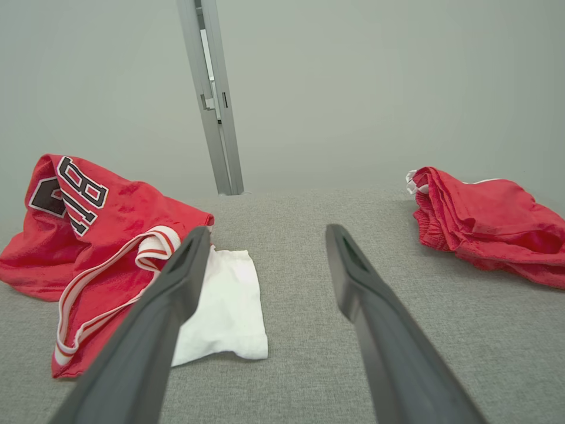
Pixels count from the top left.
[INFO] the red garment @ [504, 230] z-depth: 27.0 cm
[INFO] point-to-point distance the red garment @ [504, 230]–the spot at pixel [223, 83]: 61.2 cm
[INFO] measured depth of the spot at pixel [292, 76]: 66.7 cm
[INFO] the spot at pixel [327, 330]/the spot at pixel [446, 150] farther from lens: the spot at pixel [446, 150]
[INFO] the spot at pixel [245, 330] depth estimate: 22.8 cm
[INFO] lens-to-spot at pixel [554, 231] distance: 26.9 cm
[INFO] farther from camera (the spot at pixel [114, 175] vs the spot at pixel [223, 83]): the spot at pixel [223, 83]
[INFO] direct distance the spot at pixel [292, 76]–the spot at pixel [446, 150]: 42.4 cm
